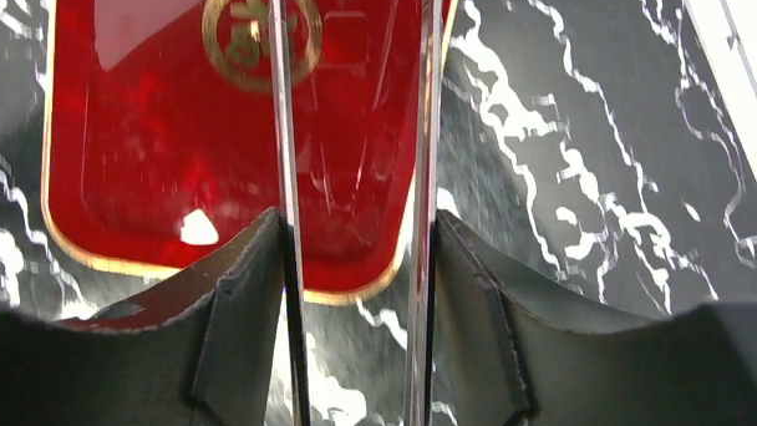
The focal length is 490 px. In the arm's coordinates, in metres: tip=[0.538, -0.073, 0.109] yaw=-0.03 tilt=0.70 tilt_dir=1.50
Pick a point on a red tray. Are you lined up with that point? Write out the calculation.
Red tray: pixel (161, 165)
Spot straight below the gripper: (353, 164)
Gap right in the picture ≈ -0.094 m
Gap up in the picture ≈ 0.001 m
Picture right, in the arm's axes = (cos(yaw), sin(yaw)) = (cos(-0.03), sin(-0.03)) = (1.000, -0.030)
Picture up, in the arm's axes = (-sin(yaw), cos(yaw)) = (0.030, 1.000)
Move = gap right × picture right + gap up × picture up = -0.094 × (1.000, -0.030) + 0.001 × (0.030, 1.000) = (-0.094, 0.004) m
Target = tip + move = (0.538, -0.073) + (-0.094, 0.004) = (0.444, -0.069) m
Distance to move = √((-0.094)² + 0.004²) = 0.094 m
Lined up (within 0.02 m)? 0.094 ≥ 0.02, so no
